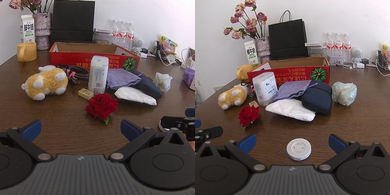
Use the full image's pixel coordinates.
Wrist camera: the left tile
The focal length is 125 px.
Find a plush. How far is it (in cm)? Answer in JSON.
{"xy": [46, 84], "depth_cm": 26.0}
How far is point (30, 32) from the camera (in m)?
0.629
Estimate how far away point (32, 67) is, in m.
0.452
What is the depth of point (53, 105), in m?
0.259
